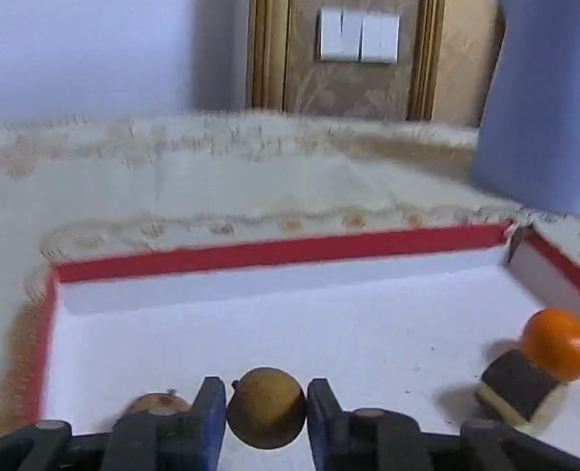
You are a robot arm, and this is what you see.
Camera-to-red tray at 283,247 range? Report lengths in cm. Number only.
29.8

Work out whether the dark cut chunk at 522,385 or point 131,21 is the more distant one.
point 131,21

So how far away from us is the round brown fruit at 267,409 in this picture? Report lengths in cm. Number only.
12.9

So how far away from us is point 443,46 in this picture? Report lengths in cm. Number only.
103.8

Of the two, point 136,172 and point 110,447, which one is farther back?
point 136,172

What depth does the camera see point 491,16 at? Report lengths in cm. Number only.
105.1

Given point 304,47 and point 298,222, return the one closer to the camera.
point 298,222

